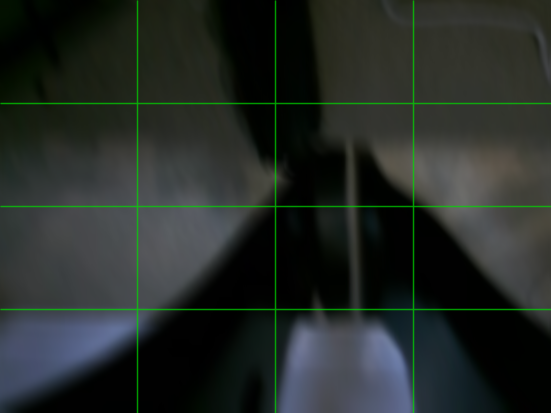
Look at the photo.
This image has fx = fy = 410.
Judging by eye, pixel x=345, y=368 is 0.937 m from the camera.
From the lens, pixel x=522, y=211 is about 0.668 m away.
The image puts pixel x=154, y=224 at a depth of 0.818 m.
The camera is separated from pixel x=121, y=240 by 0.860 m.
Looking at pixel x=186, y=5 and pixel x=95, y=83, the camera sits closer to pixel x=186, y=5.
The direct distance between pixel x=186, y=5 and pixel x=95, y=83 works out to 0.193 m.
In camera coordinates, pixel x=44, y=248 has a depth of 0.907 m.
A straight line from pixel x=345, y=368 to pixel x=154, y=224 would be 0.523 m long.
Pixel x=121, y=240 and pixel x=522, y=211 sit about 0.751 m from each other.
